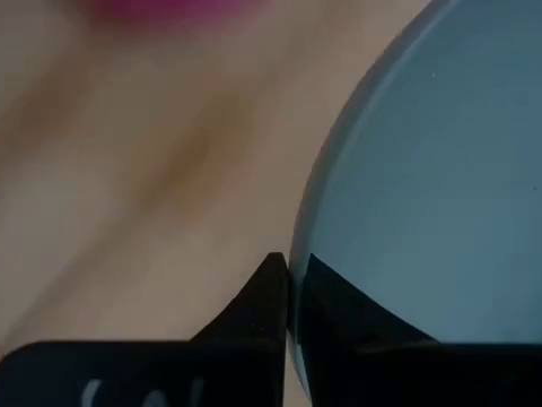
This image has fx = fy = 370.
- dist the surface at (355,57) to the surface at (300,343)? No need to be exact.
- ~10 in
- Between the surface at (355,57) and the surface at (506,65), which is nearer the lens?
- The surface at (506,65) is nearer the lens.
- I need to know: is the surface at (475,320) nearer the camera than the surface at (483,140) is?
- no
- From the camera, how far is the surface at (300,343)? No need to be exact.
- 3 in or so.
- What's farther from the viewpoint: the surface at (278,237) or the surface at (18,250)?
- The farther one is the surface at (278,237).
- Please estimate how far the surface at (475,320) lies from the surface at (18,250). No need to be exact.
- It comes to 9 in.
